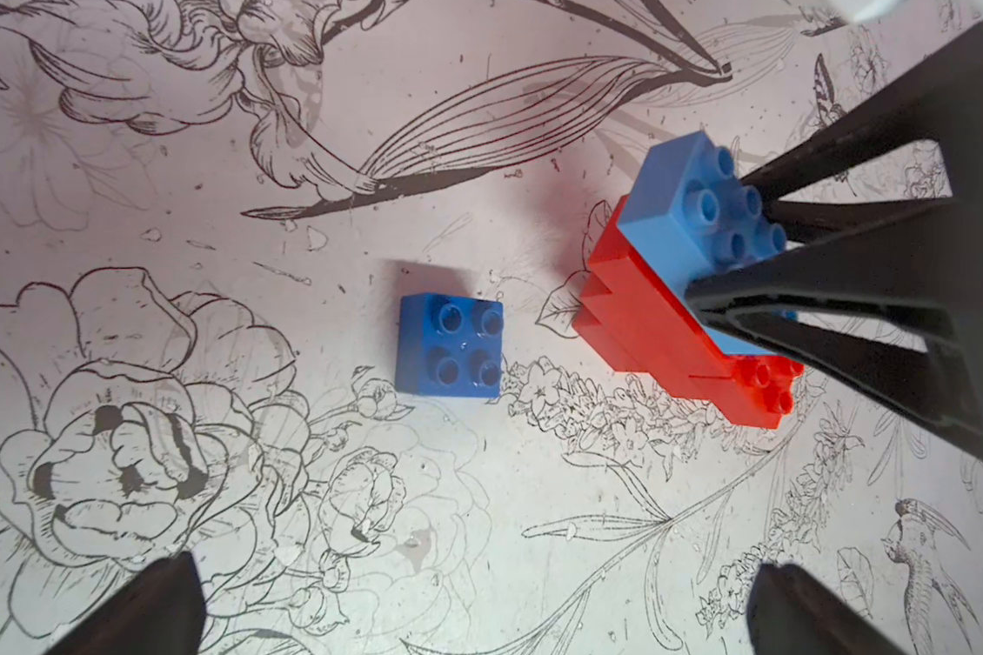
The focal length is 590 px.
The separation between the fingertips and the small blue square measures 10 cm.
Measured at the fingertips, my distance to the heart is 14 cm.
